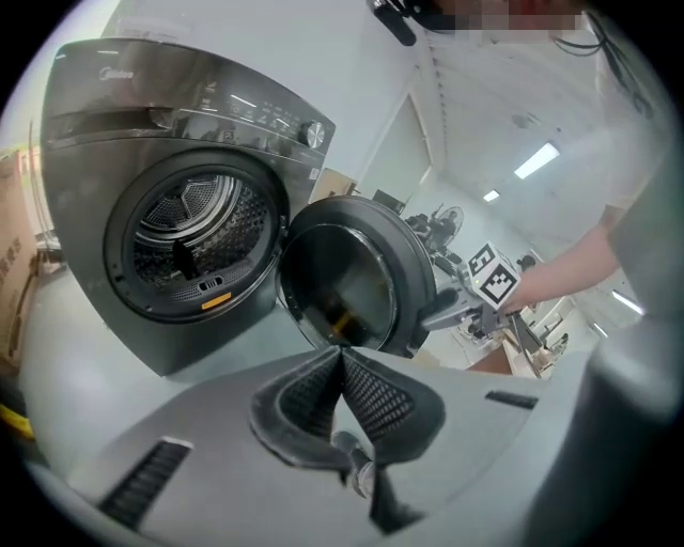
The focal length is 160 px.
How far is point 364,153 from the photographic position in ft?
5.27

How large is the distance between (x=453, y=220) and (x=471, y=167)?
1487mm

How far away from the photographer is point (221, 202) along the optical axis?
1.938 ft

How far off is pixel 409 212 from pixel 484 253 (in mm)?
5460

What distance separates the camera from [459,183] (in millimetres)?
4194

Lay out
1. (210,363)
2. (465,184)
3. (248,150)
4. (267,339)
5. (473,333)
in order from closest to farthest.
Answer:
(248,150) < (210,363) < (267,339) < (473,333) < (465,184)

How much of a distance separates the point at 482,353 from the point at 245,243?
10.904 ft

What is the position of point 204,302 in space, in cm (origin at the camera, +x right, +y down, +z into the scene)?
(-41.5, 9.7, 40.1)

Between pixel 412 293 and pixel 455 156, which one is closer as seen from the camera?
pixel 412 293

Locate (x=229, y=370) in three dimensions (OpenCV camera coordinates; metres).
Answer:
(-0.455, 0.406, 0.519)

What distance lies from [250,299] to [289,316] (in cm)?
28.3

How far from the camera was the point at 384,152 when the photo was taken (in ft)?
6.68

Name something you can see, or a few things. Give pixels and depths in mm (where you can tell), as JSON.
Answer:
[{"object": "washing machine", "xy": [97, 138]}, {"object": "orange sticker", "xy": [214, 303], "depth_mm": 432}, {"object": "knob", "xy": [313, 131], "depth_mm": 315}]

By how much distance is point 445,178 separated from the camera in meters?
4.41

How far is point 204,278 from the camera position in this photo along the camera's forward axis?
0.41 meters

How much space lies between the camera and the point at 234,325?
1.892ft

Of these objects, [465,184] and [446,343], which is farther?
[465,184]

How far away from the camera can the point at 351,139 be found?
1.32 meters
